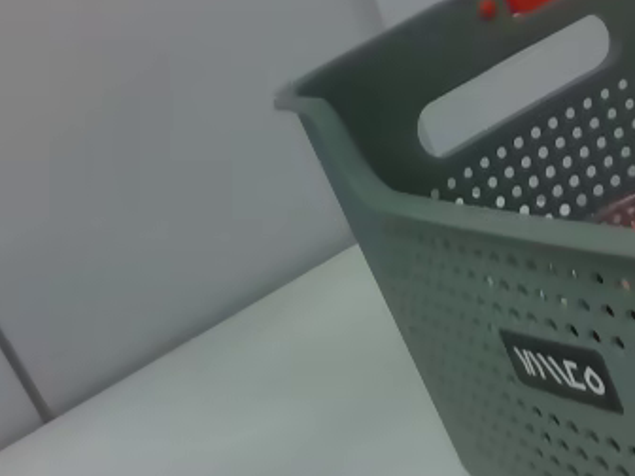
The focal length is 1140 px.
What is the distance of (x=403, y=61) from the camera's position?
0.510 m

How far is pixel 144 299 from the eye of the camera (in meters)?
0.890

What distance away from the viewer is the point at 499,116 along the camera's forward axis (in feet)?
2.954

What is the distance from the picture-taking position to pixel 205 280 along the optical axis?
0.905 meters

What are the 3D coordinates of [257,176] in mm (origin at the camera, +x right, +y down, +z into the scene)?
(-47, -48, 907)

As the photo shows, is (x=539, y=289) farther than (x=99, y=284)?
No

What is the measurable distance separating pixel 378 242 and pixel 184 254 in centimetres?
46.3

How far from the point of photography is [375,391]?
0.655 metres

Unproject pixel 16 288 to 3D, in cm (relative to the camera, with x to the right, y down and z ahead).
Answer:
(-22.5, 3.8, 85.2)

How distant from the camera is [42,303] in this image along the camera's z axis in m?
0.862

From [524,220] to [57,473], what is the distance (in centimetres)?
51.1

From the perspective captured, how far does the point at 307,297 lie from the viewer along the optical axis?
0.860m

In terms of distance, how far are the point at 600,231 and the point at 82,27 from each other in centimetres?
60.9

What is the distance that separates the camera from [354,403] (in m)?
0.653

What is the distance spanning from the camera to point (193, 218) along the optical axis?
0.893 meters

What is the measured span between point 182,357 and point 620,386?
22.10 inches

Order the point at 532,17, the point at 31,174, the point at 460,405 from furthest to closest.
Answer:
the point at 31,174 → the point at 532,17 → the point at 460,405

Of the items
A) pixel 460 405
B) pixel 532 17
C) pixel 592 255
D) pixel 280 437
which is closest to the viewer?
pixel 592 255

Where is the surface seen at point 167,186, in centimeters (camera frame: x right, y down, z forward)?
(-11.5, -4.0, 88.1)

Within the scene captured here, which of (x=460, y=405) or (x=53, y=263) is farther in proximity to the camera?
(x=53, y=263)

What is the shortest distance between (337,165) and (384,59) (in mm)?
95

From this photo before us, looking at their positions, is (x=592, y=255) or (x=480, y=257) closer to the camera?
(x=592, y=255)

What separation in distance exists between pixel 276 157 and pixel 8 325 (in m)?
0.244
